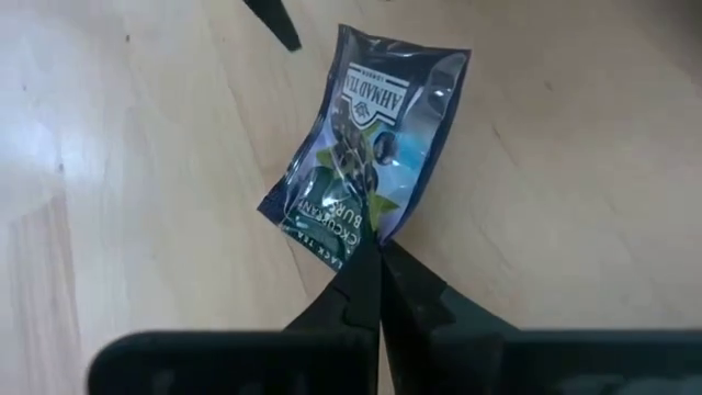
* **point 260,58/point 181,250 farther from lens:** point 260,58
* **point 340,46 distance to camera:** 5 inches
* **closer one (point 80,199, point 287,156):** point 287,156
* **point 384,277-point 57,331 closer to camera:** point 384,277
